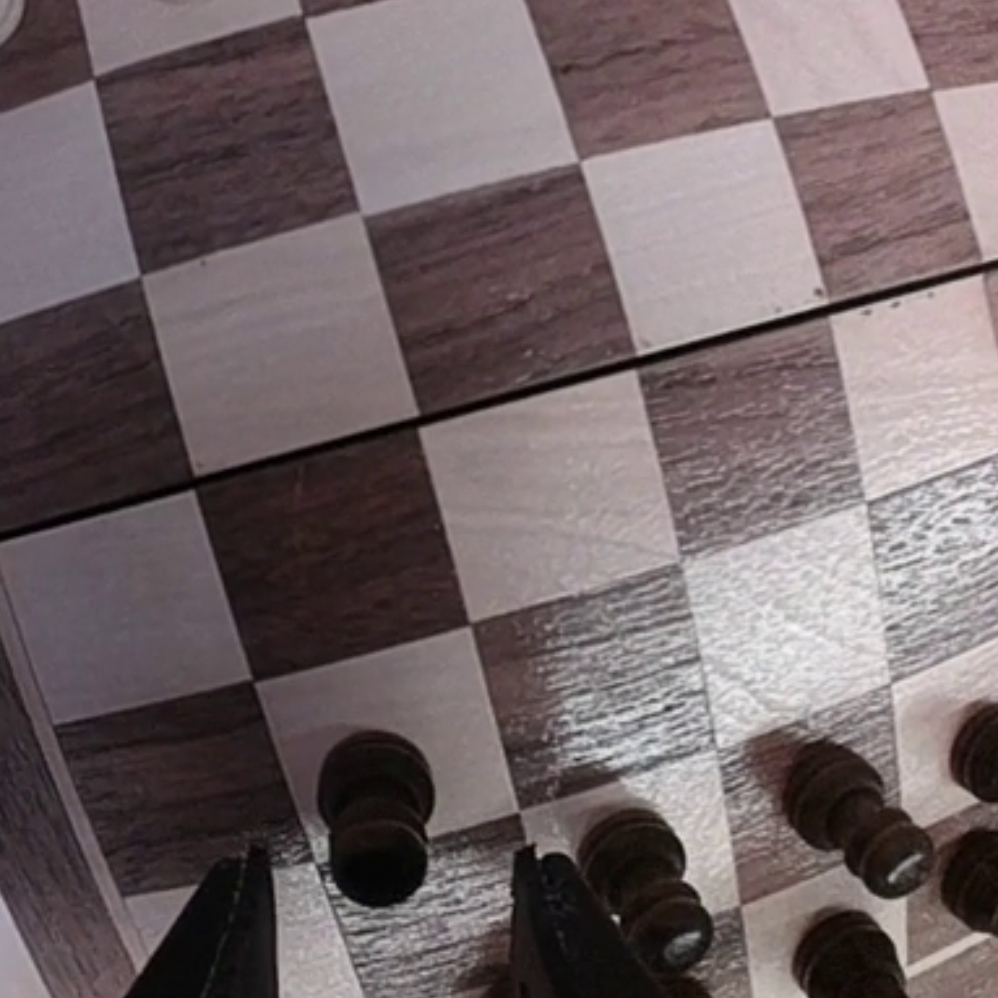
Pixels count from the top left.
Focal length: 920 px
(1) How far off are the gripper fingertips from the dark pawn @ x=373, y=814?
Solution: approx. 0.010 meters
